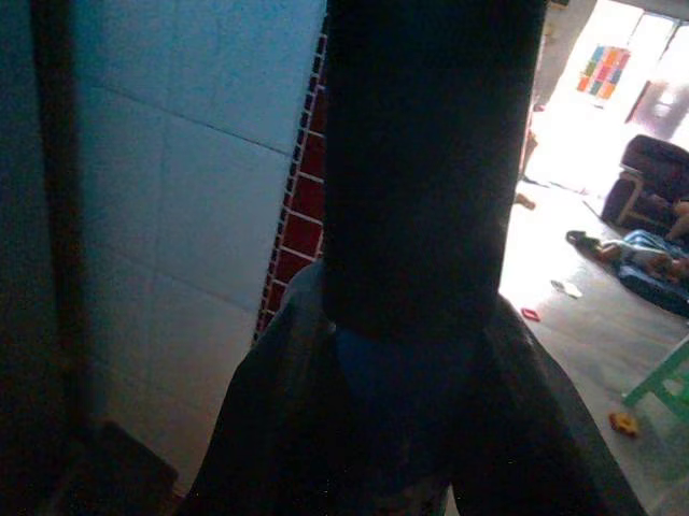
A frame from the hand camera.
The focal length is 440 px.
Q1. How far is the surface at (206, 284) from the surface at (24, 209), in centimetres? A rough figure will do.
A1. 23

Q2. How far is the surface at (445, 377) from the surface at (256, 280), in centimetres? A rough figure will do.
A2. 53

Q3. does the surface at (24, 209) sit closer to the lens than the surface at (445, 377) does
Reply YES or NO.
A3. NO

Q4. From where this photo was taken, how far away is the surface at (375, 413), in centimetres? A rough figure will do.
A4. 7

Q5. How far from the camera would you say the surface at (206, 284) is, in centimetres? A rough figure will do.
A5. 61

Q6. Tell me the distance from the viewpoint to the surface at (256, 280). I need it in centimetres. A rough figure will do.
A6. 57

